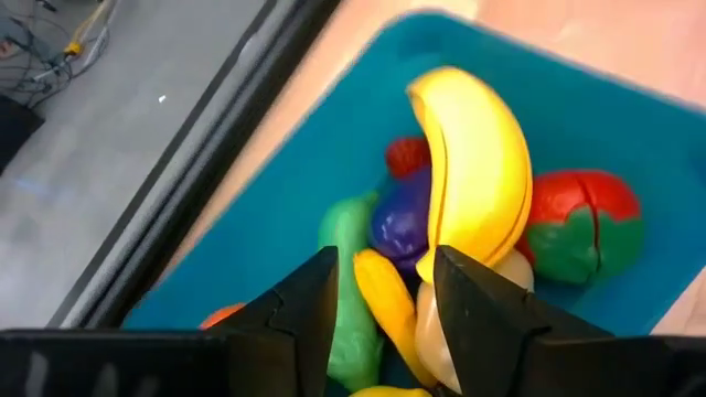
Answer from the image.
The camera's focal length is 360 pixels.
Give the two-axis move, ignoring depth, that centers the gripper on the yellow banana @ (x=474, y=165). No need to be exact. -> Right 1 inch / up 1 inch
